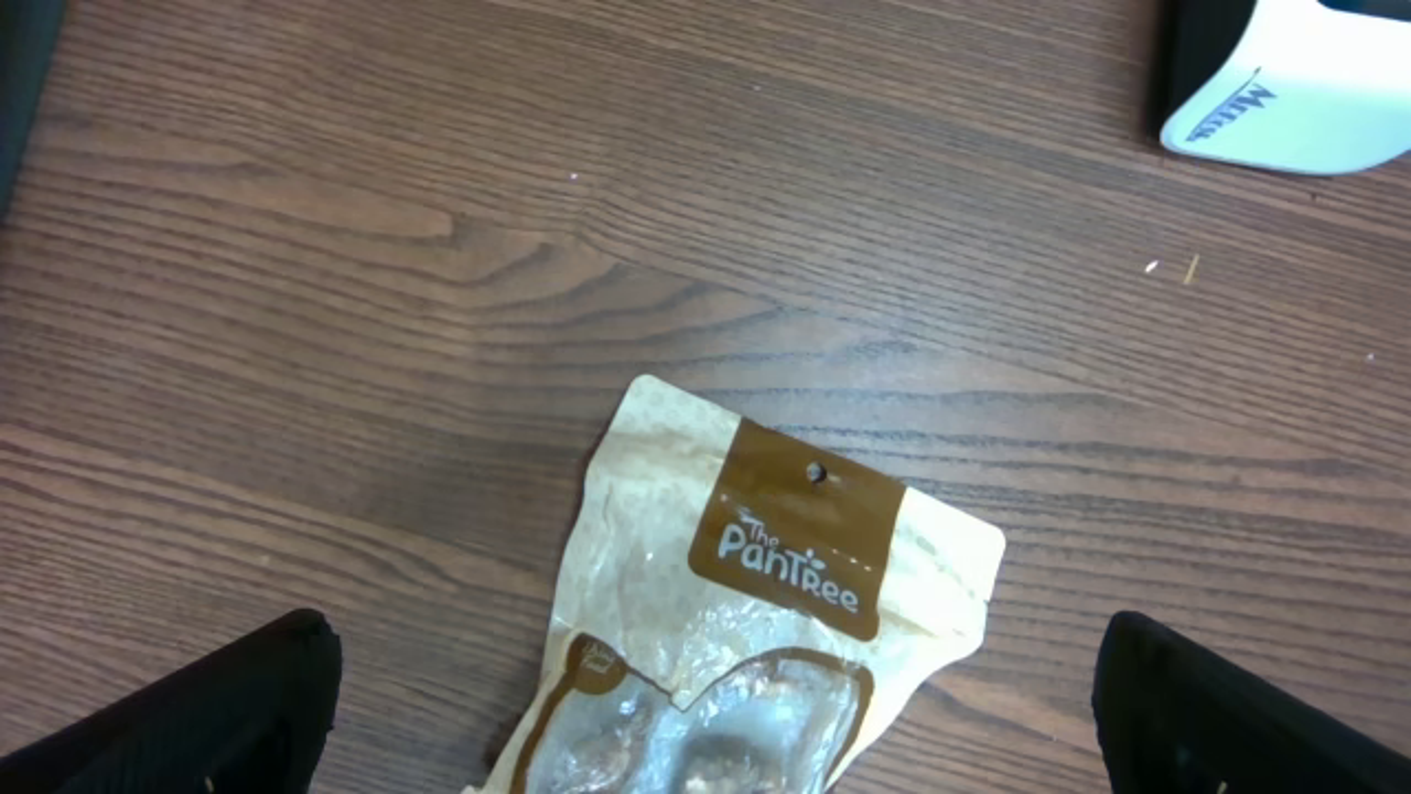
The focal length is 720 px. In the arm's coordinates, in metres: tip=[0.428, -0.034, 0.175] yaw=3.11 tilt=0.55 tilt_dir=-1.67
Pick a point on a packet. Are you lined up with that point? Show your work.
Packet: at (777, 583)
Going straight down, the gripper lands at: (684, 529)
Gap right in the picture: about 0.035 m
Gap up in the picture: about -0.019 m
Picture right, in the arm's axes = (cos(yaw), sin(yaw)) = (cos(3.11), sin(3.11)) = (-1.000, 0.032)
Picture up, in the arm's axes = (-sin(yaw), cos(yaw)) = (-0.032, -1.000)
Move = gap right * picture right + gap up * picture up = 0.035 * (-1.000, 0.032) + (-0.019) * (-0.032, -1.000) = (-0.034, 0.020) m
Goal = tip + move = (0.428, -0.034) + (-0.034, 0.020) = (0.394, -0.014) m
Distance to move = sqrt((-0.034)^2 + 0.020^2) = 0.039 m
Lined up (within 0.02 m)? 0.039 >= 0.02, so no
